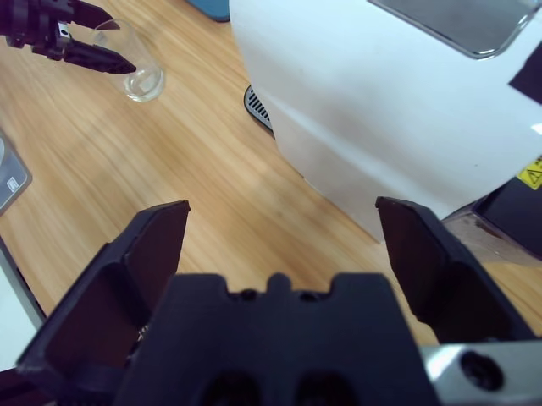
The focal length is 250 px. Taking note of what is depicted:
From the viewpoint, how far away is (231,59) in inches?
15.22

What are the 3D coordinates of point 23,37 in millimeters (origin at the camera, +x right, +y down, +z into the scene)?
(-258, -181, 238)

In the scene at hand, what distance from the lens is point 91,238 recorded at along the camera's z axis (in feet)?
1.166

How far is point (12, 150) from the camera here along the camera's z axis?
406mm

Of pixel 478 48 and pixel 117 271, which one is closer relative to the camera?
pixel 117 271

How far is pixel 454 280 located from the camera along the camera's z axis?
0.075 meters

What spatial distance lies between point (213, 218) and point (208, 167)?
0.075 meters

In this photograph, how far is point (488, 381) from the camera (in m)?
0.045

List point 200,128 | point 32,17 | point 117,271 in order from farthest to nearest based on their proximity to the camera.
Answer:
point 200,128 > point 32,17 > point 117,271

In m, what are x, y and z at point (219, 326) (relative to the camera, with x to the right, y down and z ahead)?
(-0.011, 0.021, 0.048)

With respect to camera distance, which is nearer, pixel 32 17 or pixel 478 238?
pixel 478 238

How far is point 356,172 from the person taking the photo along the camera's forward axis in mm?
196

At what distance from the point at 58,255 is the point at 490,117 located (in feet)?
1.604

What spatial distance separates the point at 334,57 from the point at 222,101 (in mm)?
276

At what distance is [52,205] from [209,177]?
250 mm

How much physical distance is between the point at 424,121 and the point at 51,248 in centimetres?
47.8

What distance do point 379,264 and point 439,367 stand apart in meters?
0.272

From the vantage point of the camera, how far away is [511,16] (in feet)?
0.329

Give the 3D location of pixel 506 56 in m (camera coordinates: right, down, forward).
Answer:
(0.093, -0.065, 0.098)

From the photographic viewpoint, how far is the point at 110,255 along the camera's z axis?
0.074 metres

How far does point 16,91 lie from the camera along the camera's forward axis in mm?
441

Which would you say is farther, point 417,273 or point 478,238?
point 478,238

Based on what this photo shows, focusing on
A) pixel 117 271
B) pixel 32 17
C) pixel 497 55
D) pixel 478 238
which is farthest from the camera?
pixel 32 17
